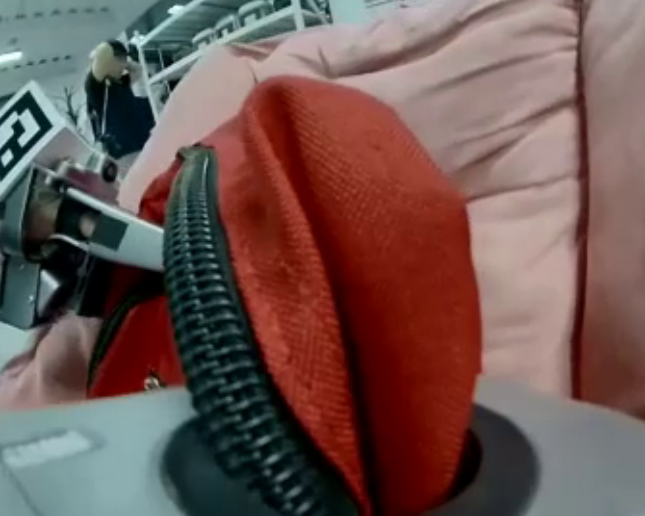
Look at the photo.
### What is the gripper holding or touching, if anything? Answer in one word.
Pouch

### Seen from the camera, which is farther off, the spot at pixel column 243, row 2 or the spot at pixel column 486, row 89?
the spot at pixel column 243, row 2

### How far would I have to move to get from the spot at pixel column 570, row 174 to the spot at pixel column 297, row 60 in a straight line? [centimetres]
around 29.3 cm

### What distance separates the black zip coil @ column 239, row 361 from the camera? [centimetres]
around 6.3 cm

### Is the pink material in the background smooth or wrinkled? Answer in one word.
Wrinkled

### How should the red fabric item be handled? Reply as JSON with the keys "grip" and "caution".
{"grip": "gentle but firm, on the fabric", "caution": "avoid snagging or pulling on the zipper teeth"}

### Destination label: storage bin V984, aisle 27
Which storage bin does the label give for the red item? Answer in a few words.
Bin V984

